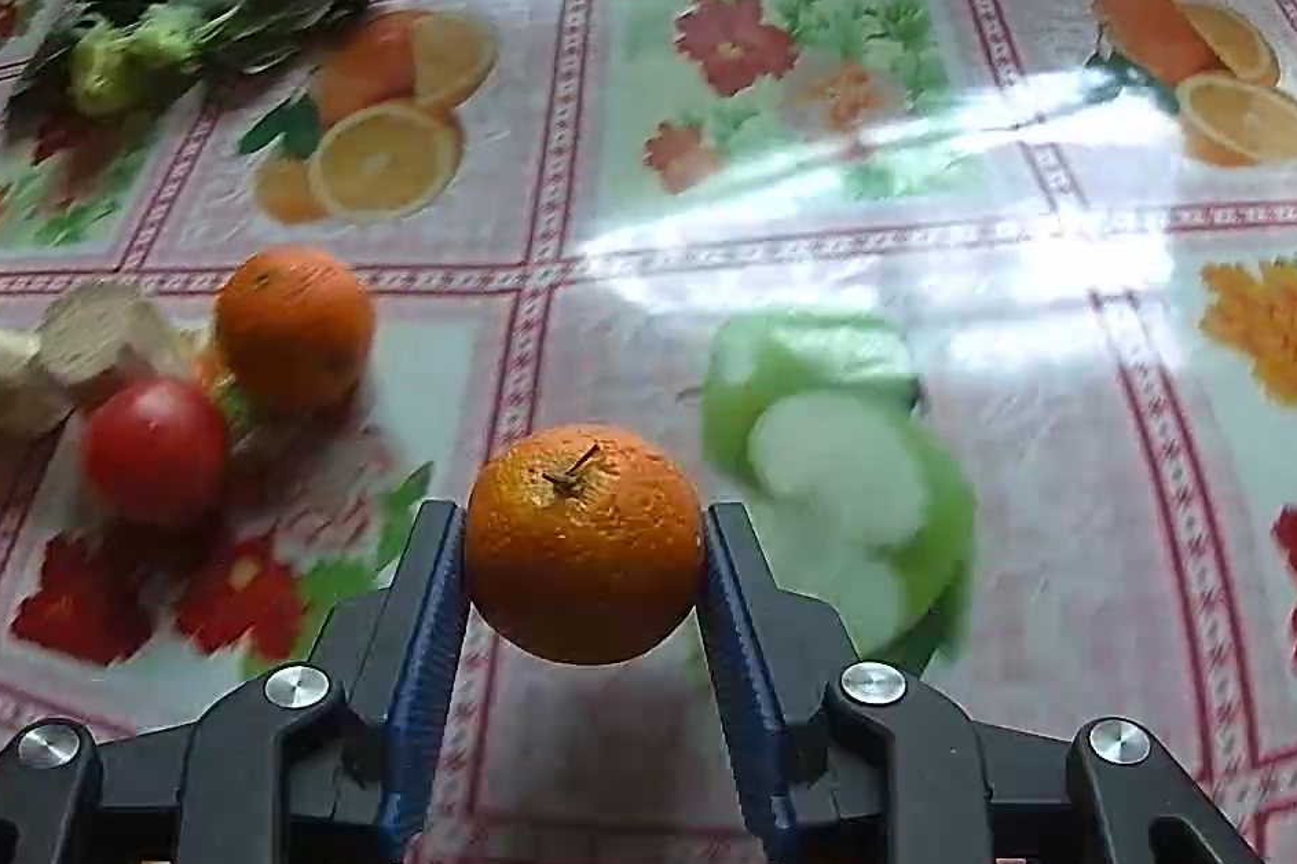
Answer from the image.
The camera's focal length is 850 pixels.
If the arm adds an item to the right end of the row formed by the small orange at pixel (581, 537) and the red tomato at pixel (153, 443), which one does it go next to, the red tomato at pixel (153, 443) or the small orange at pixel (581, 537)? The small orange
If this image were projected onto a see-through screen, is the red tomato at pixel (153, 443) on the left or right for viewers on the projector's side? Left
In this photo, which edge of the small orange at pixel (581, 537) faces toward the beige chunk at pixel (107, 337): left or right? Left
